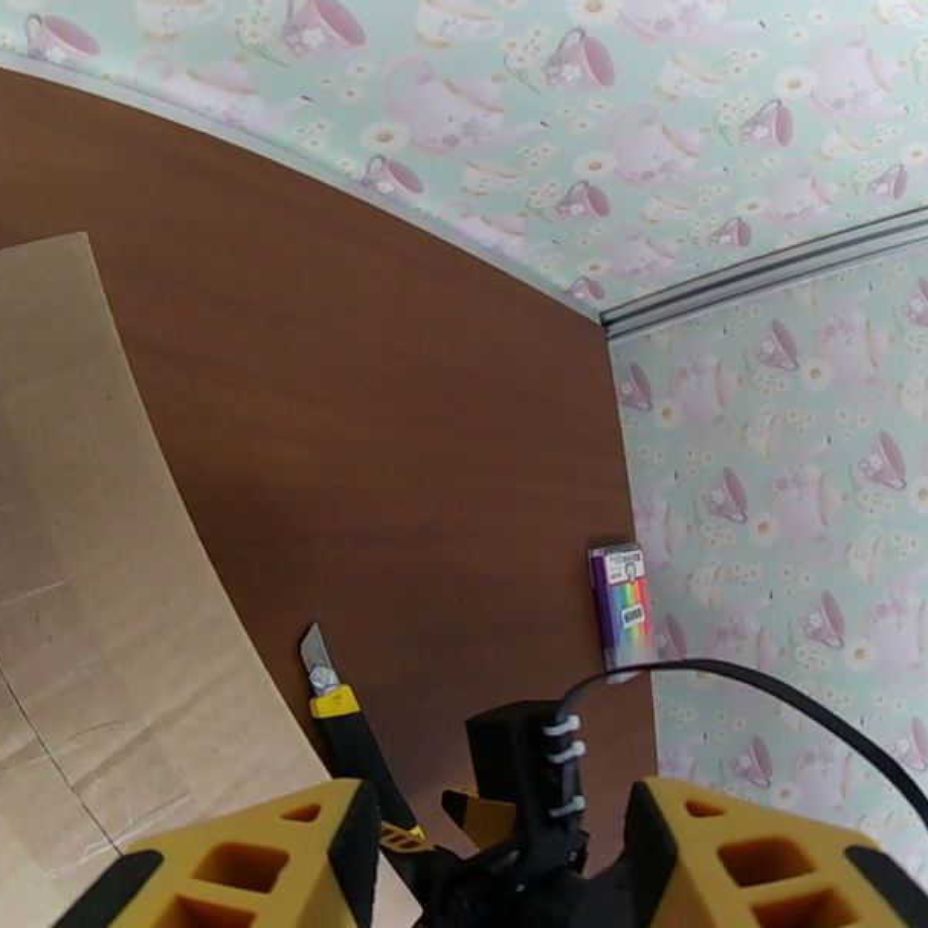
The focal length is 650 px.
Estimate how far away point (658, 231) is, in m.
0.641
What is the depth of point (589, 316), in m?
0.792
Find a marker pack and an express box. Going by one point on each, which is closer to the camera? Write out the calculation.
Marker pack: at (621, 608), depth ≈ 63.7 cm
Express box: at (52, 611), depth ≈ 11.7 cm
Compare the depths: 11.7 < 63.7
Closer to the camera: express box
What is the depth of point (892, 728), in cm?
57.8
